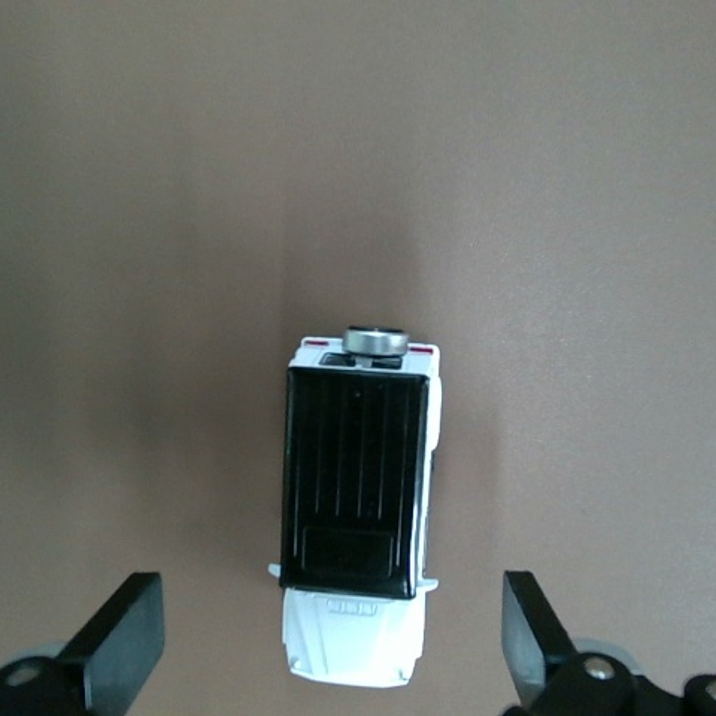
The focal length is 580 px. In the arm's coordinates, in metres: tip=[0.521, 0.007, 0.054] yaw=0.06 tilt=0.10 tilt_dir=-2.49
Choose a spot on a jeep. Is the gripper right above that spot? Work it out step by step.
Jeep: pixel (358, 515)
Spot straight below the gripper: (339, 562)
Gap right in the picture ≈ 0.006 m
Gap up in the picture ≈ 0.015 m
Picture right, in the arm's axes = (cos(yaw), sin(yaw)) = (cos(0.06), sin(0.06)) = (0.998, 0.060)
Picture up, in the arm's axes = (-sin(yaw), cos(yaw)) = (-0.060, 0.998)
Move = gap right * picture right + gap up * picture up = 0.006 * (0.998, 0.060) + 0.015 * (-0.060, 0.998) = (0.005, 0.015) m
Goal = tip + move = (0.521, 0.007) + (0.005, 0.015) = (0.526, 0.022) m
Distance to move = sqrt(0.005^2 + 0.015^2) = 0.016 m
Lined up (within 0.02 m)? 0.016 < 0.02, so yes
